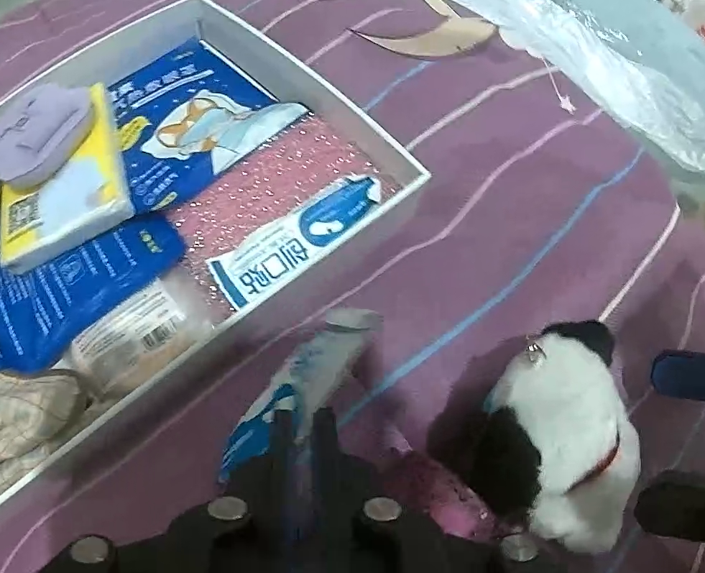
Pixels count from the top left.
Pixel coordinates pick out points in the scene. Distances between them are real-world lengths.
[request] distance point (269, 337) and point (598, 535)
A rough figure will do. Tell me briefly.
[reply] The Euclidean distance from point (269, 337) to point (598, 535) measures 14 cm.
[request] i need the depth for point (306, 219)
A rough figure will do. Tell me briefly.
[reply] The camera sees point (306, 219) at a depth of 18 cm.
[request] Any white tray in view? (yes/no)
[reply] yes
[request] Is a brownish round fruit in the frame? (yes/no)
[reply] no
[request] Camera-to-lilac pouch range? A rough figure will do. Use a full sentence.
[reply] By my estimate, the lilac pouch is 16 cm from the camera.
